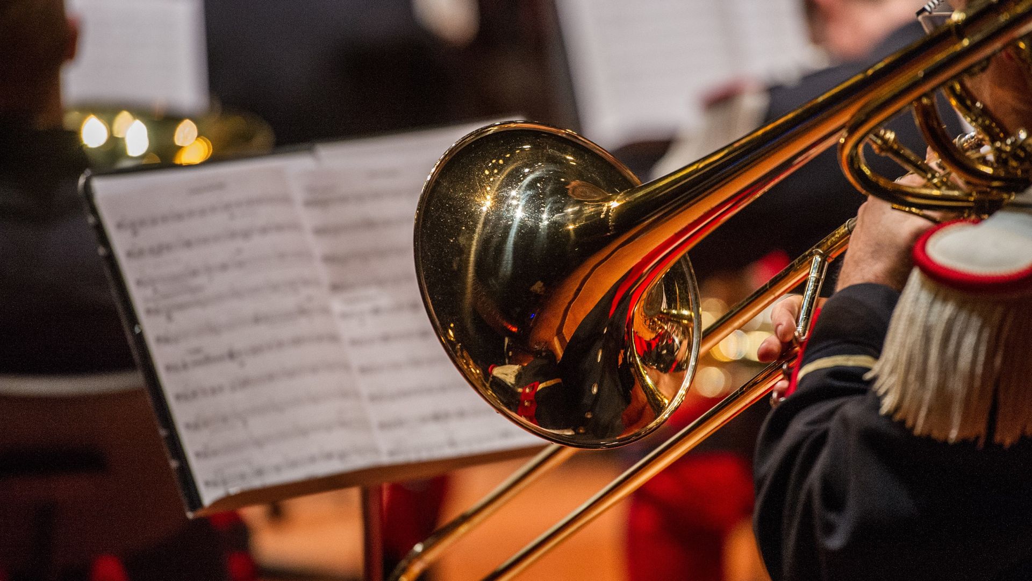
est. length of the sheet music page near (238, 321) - 10.3 inches
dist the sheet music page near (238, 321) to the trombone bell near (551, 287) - 11.9 inches
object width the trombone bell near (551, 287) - 9.1 inches
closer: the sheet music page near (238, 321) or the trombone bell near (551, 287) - The trombone bell
